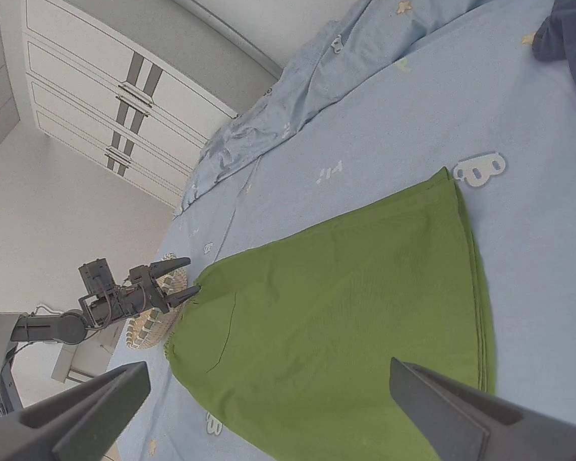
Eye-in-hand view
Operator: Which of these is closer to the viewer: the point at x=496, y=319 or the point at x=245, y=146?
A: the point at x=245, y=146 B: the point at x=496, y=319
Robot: B
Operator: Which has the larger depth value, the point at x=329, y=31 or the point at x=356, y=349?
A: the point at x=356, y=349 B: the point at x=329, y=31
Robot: B
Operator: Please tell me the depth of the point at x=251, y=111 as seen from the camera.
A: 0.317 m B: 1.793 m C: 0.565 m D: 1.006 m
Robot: D
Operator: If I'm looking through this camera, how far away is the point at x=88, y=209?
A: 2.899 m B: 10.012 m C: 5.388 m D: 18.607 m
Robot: A
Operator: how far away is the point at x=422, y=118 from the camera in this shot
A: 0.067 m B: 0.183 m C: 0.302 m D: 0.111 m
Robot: C
